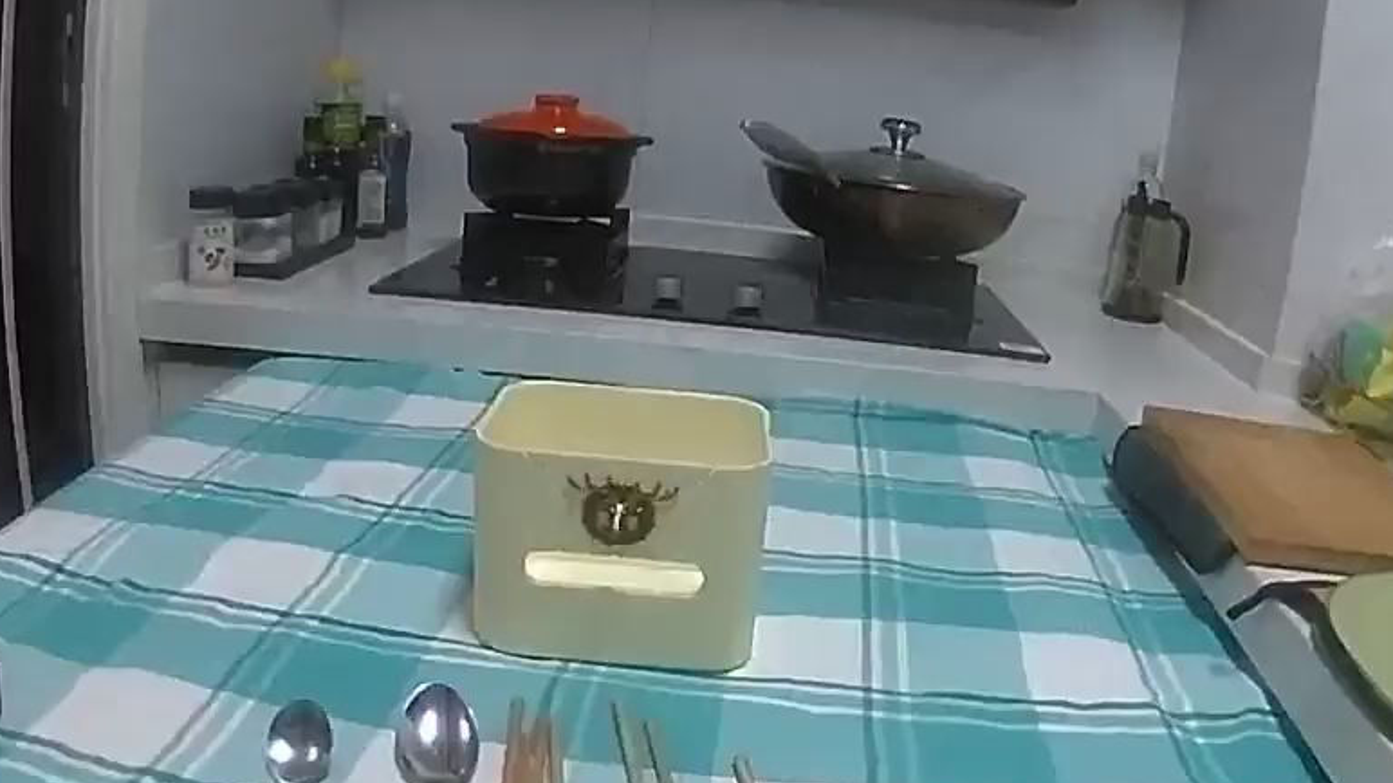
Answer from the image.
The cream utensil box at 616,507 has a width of 0.154 m.
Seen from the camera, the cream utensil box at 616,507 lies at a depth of 0.578 m.
